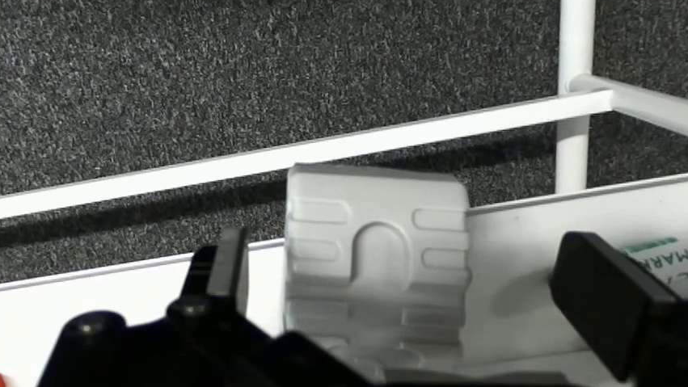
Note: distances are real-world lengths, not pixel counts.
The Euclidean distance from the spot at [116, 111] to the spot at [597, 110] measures 67 centimetres.
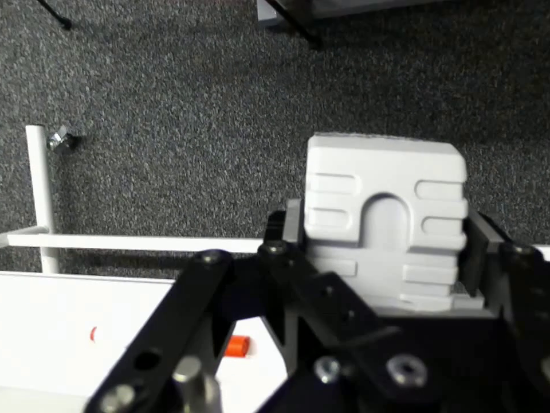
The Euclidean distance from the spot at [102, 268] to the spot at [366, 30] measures 95 centimetres.
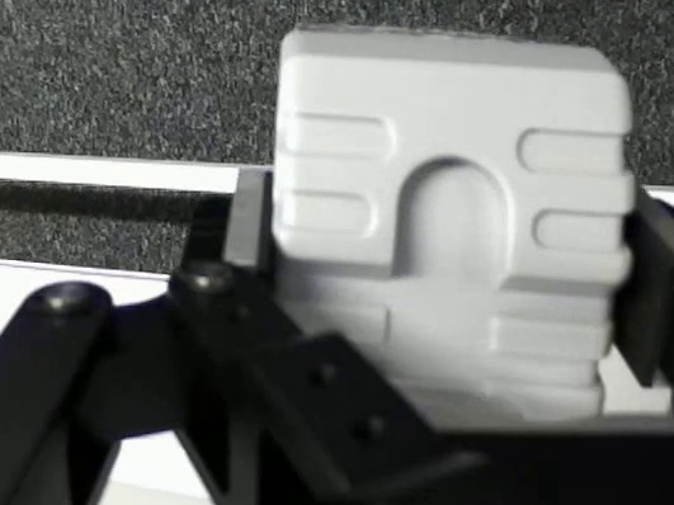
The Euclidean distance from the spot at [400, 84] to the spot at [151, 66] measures 97 centimetres.
